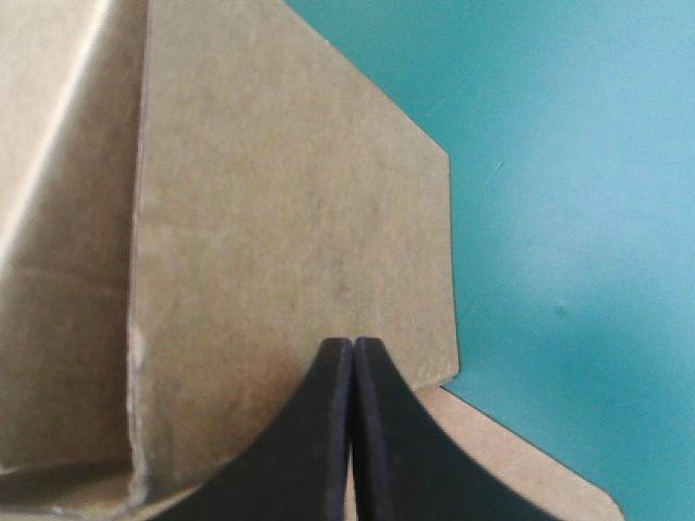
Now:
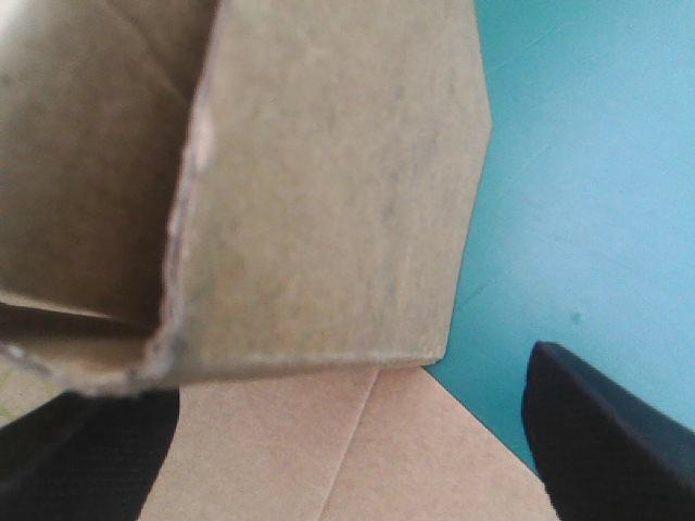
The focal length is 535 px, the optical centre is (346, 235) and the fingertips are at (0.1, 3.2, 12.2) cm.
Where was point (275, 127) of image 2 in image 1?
[197, 304]
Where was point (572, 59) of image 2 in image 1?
[507, 80]
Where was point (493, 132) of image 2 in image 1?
[453, 163]
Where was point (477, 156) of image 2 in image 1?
[438, 191]
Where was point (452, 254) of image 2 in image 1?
[436, 284]
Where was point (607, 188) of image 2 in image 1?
[564, 187]
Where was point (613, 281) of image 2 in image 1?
[590, 268]
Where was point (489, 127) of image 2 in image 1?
[444, 160]
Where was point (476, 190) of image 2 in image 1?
[448, 217]
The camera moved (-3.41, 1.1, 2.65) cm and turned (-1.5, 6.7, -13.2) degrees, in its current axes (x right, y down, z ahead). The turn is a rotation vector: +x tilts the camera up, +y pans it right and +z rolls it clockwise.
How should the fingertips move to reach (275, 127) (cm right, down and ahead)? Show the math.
Match in image 1: (197, 304)
Lens distortion: small
Without the rotation = (197, 304) rotated by (1.5, -6.7, 13.2) degrees = (117, 248)
Parallax in x = 117 - 275 = -158 px
Pixels from centre = 117 - 346 = -229 px
Depth = (focal length * move right - pixels from centre * move ahead) / parallax = (535 * (-3.41) - (-229) * 2.65) / (-158) = (-1824.35 - (-606.85)) / (-158) = -1217.5 / (-158) = 7.7 cm
Right of the camera = (x - centre x) * depth / focal length = (275 - 346) * 7.7 / 535 = -1.0 cm
Down from the camera = (y - centre y) * depth / focal length = (127 - 235) * 7.7 / 535 = -1.6 cm
From the fingertips = (right, down, depth) - fingertips = (-1.0, -1.6, 7.7) - (0.1, 3.2, 12.2) = (-1.1, -4.8, -4.5) cm
Would the fingertips close on that exact spot? no
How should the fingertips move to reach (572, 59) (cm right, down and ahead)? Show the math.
Match in image 1: (507, 80)
Lens distortion: small
Without the rotation = (507, 80) rotated by (1.5, -6.7, 13.2) degrees = (474, 103)
Parallax in x = 474 - 572 = -98 px
Pixels from centre = 474 - 346 = 128 px
Depth = (focal length * move right - pixels from centre * move ahead) / parallax = (535 * (-3.41) - 128 * 2.65) / (-98) = (-1824.35 - 339.2) / (-98) = -2163.55 / (-98) = 22.1 cm
Right of the camera = (x - centre x) * depth / focal length = (572 - 346) * 22.1 / 535 = 9.3 cm
Down from the camera = (y - centre y) * depth / focal length = (59 - 235) * 22.1 / 535 = -7.3 cm
From the fingertips = (right, down, depth) - fingertips = (9.3, -7.3, 22.1) - (0.1, 3.2, 12.2) = (9.2, -10.5, 9.9) cm
Would the fingertips close on that exact spot? no
